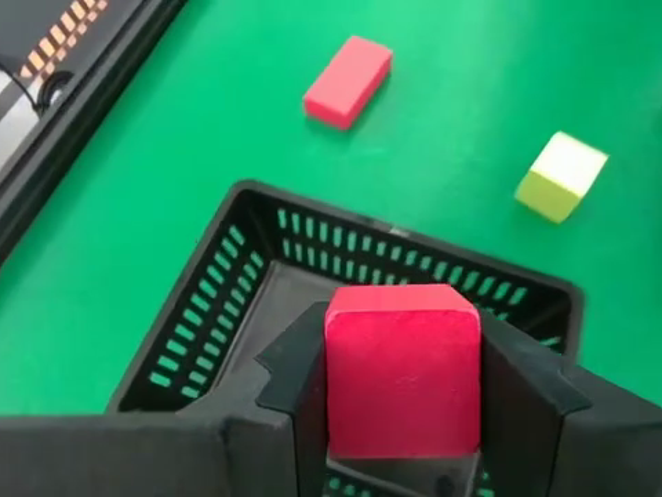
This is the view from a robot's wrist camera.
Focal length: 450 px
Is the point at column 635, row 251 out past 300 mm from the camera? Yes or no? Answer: No.
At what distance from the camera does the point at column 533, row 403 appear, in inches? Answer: 2.6 in.
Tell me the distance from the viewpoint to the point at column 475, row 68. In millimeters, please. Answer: 298 mm.
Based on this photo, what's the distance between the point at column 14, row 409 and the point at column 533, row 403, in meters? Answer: 0.253 m.
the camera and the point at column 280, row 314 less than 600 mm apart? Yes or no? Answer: Yes.
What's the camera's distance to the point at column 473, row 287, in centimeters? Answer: 19.5 cm.
